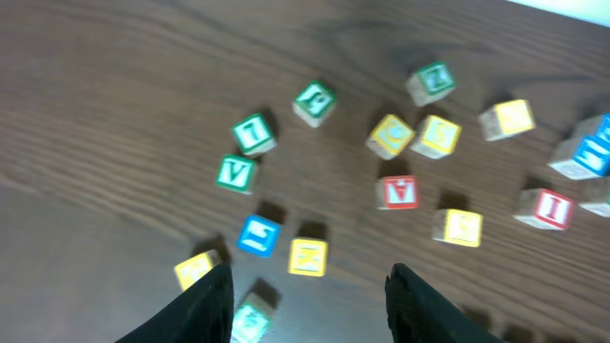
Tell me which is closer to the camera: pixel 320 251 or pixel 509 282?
pixel 320 251

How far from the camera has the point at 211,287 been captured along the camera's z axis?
76mm

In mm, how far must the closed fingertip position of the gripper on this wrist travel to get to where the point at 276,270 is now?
216

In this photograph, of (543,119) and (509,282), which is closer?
(509,282)

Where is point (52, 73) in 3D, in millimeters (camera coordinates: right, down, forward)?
(-273, -105, 328)

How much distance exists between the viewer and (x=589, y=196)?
30.2cm

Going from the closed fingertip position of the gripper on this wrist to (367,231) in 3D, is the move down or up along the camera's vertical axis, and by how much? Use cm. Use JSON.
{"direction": "down", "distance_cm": 2.5}

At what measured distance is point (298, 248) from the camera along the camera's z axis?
27.3 cm

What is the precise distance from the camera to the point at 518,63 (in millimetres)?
332

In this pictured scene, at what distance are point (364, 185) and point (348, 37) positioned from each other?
0.531ft

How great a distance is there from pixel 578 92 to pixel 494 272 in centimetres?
21.4

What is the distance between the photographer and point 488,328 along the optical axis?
0.961ft

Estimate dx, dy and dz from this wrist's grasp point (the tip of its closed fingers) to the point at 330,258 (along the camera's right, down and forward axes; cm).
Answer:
(2.3, 5.1, 20.6)

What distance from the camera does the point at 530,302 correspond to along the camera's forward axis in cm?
29.7

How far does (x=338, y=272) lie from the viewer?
0.984ft

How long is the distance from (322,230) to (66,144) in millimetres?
278

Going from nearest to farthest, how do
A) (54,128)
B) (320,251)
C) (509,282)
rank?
(320,251)
(509,282)
(54,128)

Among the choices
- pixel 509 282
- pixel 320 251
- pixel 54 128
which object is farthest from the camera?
pixel 54 128

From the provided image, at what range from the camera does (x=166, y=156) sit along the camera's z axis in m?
0.315

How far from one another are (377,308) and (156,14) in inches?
15.21

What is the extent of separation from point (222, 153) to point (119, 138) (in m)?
0.109

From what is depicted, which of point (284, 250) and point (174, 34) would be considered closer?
point (284, 250)

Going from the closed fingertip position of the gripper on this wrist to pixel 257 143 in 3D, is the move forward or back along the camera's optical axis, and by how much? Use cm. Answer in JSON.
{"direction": "forward", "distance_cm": 19.2}

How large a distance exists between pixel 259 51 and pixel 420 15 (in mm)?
182

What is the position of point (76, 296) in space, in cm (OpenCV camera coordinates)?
(-22.3, 12.1, 29.6)

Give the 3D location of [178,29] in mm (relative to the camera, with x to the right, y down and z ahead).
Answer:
(-141, -156, 336)

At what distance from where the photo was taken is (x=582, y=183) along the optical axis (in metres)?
0.313
